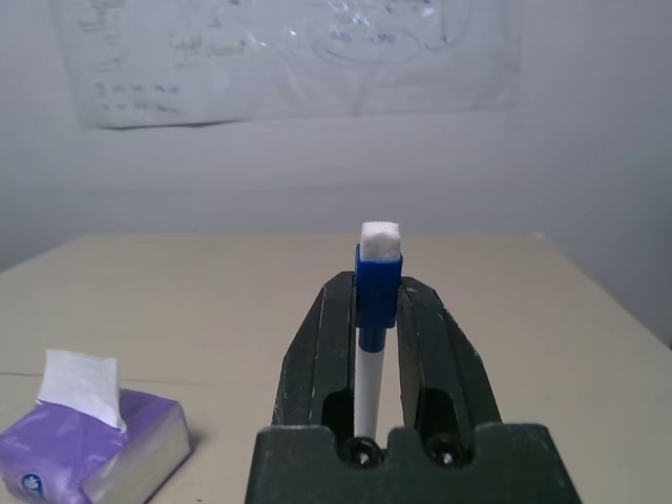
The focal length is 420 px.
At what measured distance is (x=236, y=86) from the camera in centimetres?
129.3

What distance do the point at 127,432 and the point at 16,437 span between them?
0.308 feet

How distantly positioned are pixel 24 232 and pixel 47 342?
1298 millimetres

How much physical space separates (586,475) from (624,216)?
4.015 feet

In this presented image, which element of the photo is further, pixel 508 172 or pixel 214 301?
pixel 508 172

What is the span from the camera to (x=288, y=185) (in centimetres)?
138.9

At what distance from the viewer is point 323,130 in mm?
1309

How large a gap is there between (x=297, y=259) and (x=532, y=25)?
93.2cm

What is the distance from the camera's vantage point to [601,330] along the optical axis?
21.75 inches

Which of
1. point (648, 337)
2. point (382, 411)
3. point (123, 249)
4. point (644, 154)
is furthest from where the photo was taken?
point (644, 154)

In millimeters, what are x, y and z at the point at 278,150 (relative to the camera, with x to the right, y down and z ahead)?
(-172, -324, 1351)

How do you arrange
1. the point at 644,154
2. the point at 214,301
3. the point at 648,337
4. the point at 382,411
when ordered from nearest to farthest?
the point at 382,411 < the point at 648,337 < the point at 214,301 < the point at 644,154

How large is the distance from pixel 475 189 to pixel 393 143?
0.300m

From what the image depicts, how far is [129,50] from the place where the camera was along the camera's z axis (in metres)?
1.293

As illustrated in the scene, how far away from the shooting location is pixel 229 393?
46.6 centimetres

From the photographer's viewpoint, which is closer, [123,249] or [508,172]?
[123,249]

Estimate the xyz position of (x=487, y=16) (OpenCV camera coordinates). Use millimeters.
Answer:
(432, -647, 1138)

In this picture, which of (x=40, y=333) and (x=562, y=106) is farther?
(x=562, y=106)

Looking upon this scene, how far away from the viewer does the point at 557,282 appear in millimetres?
702

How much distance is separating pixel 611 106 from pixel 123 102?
150.6cm

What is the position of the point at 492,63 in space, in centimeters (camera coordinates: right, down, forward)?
(46.2, -53.5, 117.9)

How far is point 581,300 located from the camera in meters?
0.634

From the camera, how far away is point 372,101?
125.9 centimetres
